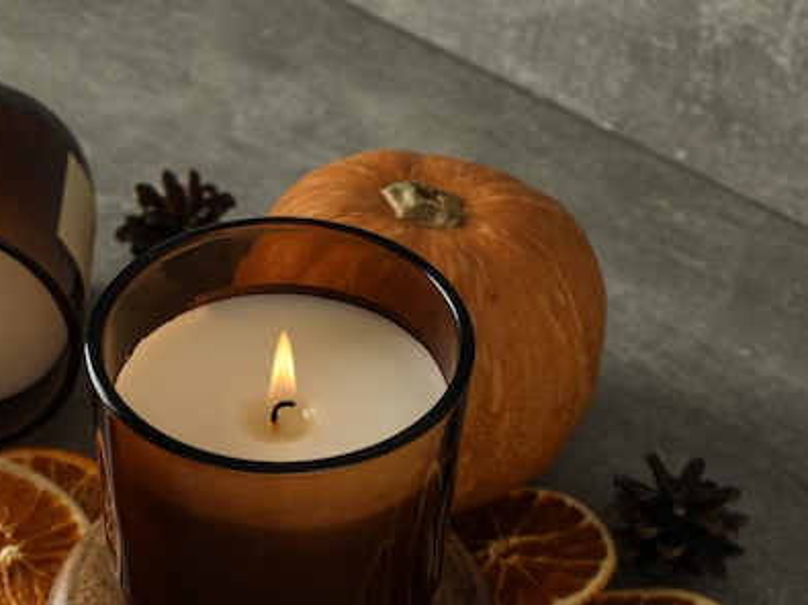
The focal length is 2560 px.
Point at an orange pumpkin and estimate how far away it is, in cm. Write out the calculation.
Pixel: (500, 293)
Edge pixels: (397, 150), (569, 436)
Size in pixels = √((569 − 397)² + (436 − 150)²) = 334 px
True size ≈ 8.4 cm
Distance from the camera = focal length × true size ÷ size in pixels = 2560 × 8.4 ÷ 334 = 64.4 cm
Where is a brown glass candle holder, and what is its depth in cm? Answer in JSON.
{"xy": [299, 505], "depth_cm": 52.5}
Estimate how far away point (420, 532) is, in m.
0.548
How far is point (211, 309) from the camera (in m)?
0.567
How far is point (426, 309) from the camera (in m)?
0.553
